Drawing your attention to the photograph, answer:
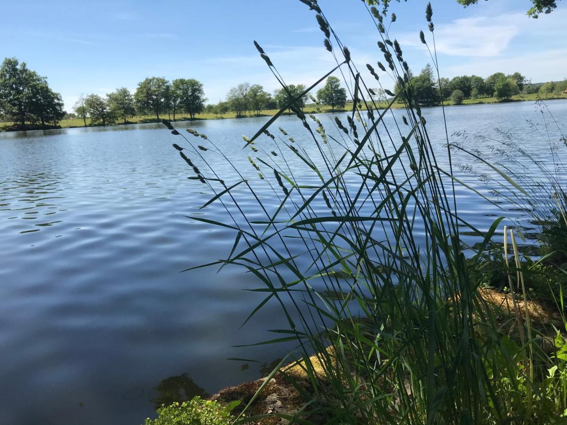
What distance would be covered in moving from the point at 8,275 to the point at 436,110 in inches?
2897

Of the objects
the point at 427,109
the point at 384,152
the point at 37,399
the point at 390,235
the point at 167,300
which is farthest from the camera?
the point at 427,109

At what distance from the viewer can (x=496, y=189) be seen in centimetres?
820

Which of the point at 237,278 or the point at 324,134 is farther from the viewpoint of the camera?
the point at 237,278

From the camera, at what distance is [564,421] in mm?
1252

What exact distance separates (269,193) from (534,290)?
6776 millimetres

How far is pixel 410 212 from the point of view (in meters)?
6.45

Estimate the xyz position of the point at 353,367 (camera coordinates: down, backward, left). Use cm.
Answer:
(95, -244, -43)

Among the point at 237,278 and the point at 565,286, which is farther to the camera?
the point at 237,278

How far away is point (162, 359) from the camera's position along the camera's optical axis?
3.08 m

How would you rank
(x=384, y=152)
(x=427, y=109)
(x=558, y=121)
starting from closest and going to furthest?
(x=384, y=152)
(x=558, y=121)
(x=427, y=109)

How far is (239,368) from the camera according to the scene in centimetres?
302

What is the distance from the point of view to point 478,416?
3.93 ft

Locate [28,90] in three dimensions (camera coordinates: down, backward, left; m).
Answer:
(-23.51, -76.56, 49.06)

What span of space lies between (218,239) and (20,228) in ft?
12.2

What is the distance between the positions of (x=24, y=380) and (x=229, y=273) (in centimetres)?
244

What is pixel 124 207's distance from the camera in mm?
8406

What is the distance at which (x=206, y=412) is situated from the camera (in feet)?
5.55

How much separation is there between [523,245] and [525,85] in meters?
1.92

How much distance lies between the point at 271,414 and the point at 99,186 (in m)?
11.5

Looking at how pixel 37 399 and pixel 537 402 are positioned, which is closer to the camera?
pixel 537 402

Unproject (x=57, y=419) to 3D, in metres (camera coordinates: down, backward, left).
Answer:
(1.28, -2.46, 1.40)

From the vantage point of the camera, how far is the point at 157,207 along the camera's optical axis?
8.39 meters
